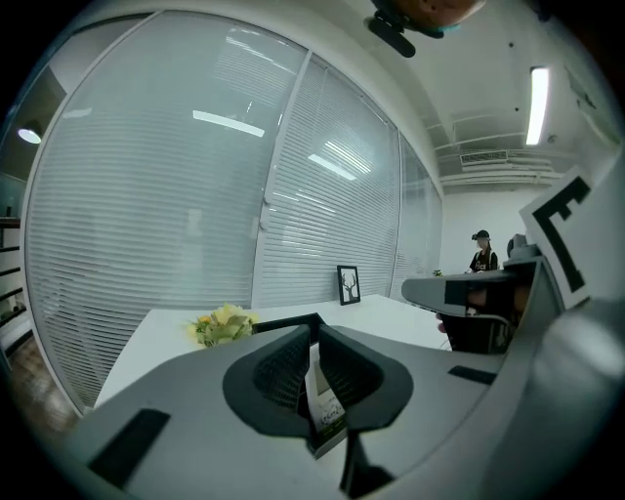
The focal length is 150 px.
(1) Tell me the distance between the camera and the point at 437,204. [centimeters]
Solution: 201.6 cm
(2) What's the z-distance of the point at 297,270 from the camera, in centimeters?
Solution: 63.2 cm
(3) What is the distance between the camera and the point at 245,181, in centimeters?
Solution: 47.9 cm
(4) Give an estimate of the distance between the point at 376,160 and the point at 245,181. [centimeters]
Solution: 93.1 cm
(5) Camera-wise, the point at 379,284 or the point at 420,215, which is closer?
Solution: the point at 379,284
